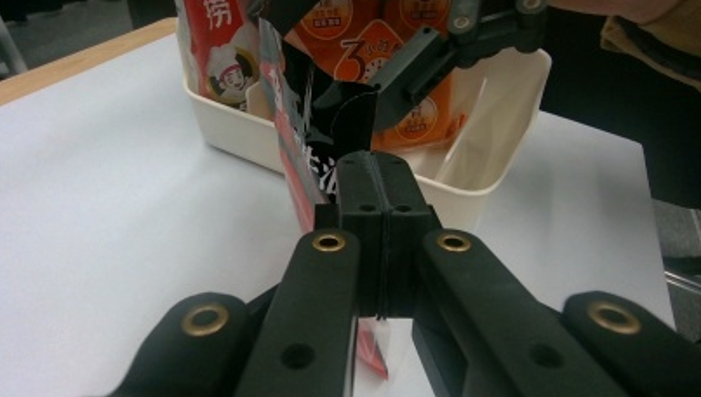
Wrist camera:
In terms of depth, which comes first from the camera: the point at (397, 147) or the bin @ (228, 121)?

the bin @ (228, 121)

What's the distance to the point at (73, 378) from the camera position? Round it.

It's 17 centimeters away.

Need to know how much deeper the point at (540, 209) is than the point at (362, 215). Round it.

My estimate is 20 centimeters.

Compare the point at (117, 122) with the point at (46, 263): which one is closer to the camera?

The point at (46, 263) is closer to the camera.

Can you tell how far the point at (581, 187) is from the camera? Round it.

It's 31 centimeters away.

